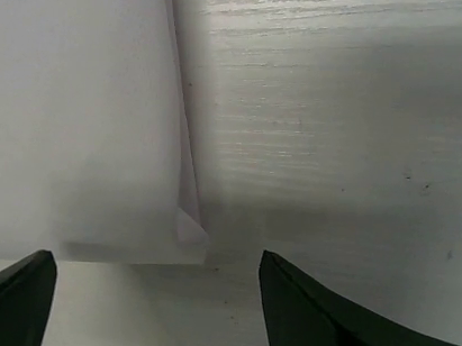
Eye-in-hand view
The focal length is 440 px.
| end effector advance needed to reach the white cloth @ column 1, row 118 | 2.3 in |
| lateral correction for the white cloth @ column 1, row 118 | left |
